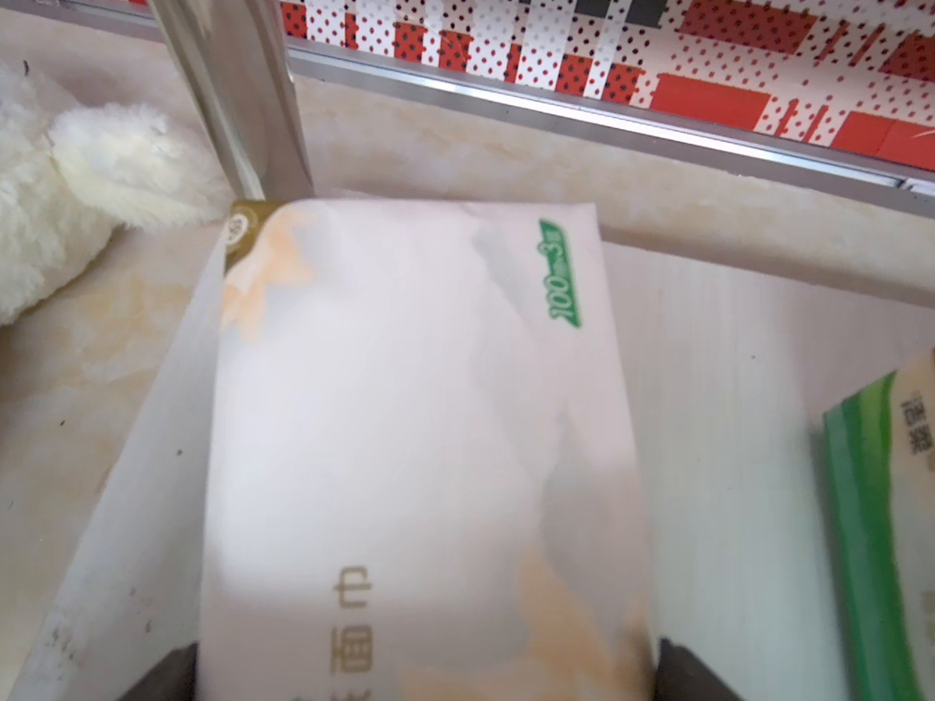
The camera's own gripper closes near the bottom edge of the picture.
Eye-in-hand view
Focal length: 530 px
[request] What's the sideways correction so the jaws line up with the chrome leg at x=226, y=52 (cm)? Number only. Count right as positive.
[reply] -4.6
[request] how far in front of the tool tip is the chrome leg at x=226, y=52, along the approach
(in cm) Number only.
[reply] 7.9
[request] Measure how far the chrome leg at x=226, y=52 sits above or below the gripper's centerline in the wrist view. (in cm) Number only. Count up as positive.
[reply] +9.6
